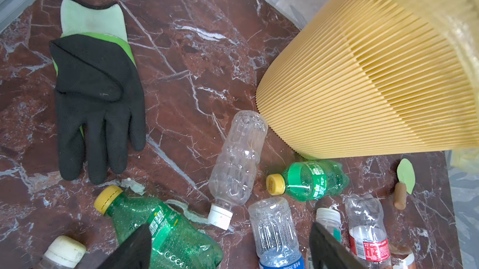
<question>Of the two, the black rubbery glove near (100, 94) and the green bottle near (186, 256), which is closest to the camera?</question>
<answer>Should be the green bottle.</answer>
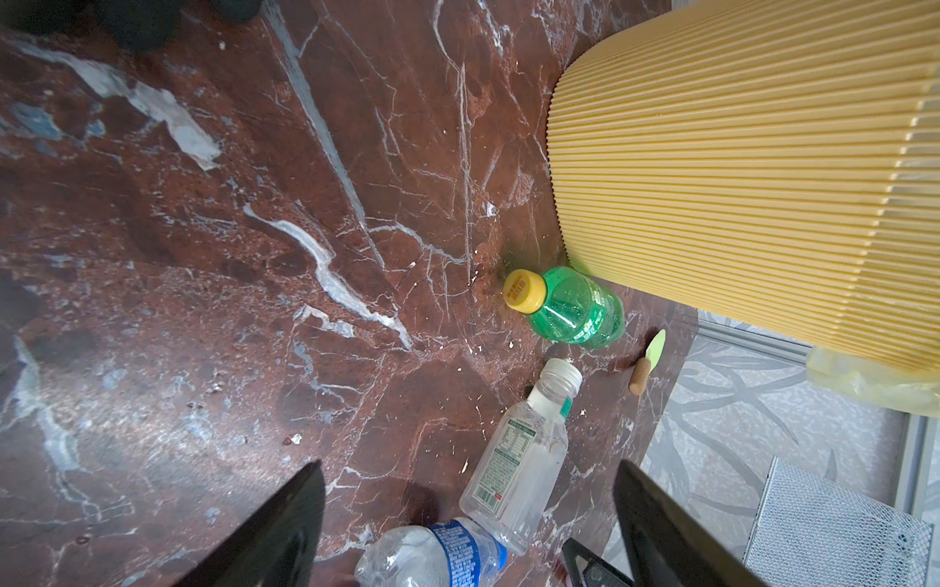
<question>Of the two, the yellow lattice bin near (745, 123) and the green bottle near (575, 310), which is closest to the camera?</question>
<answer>Should be the yellow lattice bin.</answer>
